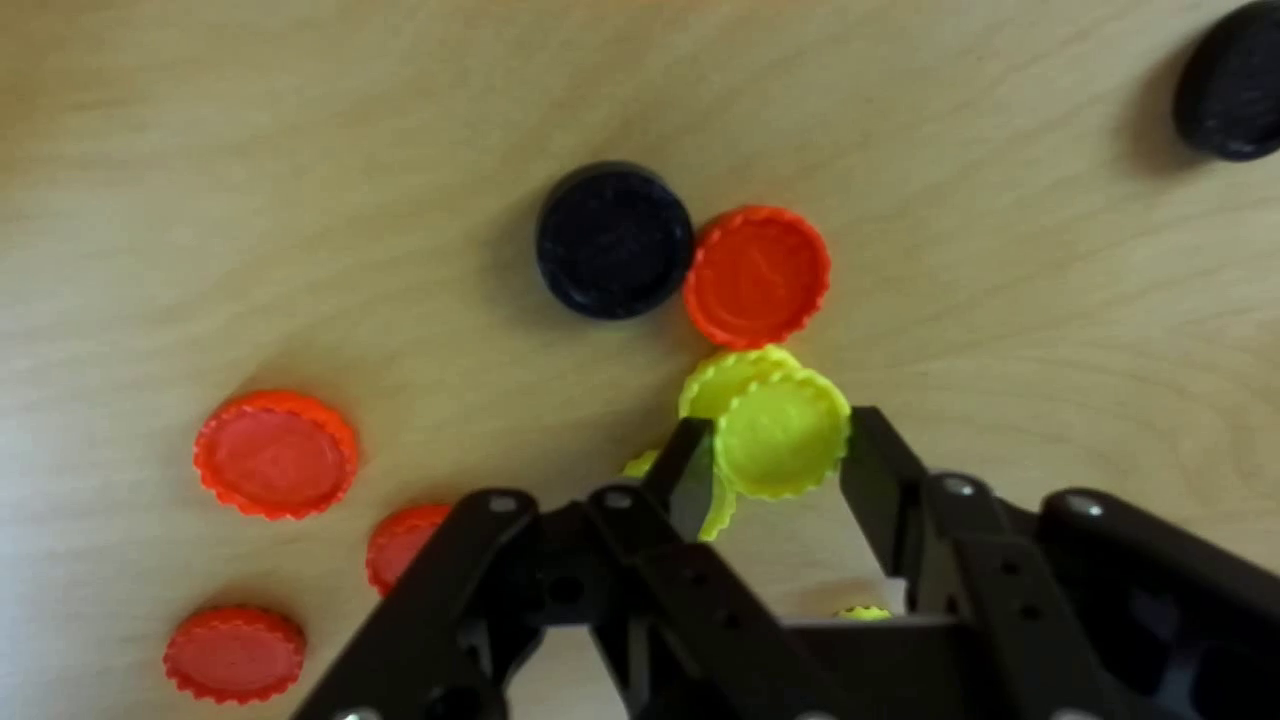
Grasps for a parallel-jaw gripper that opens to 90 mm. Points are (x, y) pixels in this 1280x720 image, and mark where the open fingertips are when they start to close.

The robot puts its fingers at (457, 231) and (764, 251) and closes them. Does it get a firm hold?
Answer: No

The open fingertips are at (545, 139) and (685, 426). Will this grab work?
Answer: Yes

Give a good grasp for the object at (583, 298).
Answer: [[473, 248], [862, 283]]

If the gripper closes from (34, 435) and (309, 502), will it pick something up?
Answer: No

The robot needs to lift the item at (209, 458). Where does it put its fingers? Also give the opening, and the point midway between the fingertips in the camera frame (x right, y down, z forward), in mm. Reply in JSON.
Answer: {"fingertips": [[143, 416], [402, 483]], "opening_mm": 55, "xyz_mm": [-81, 20, 165]}

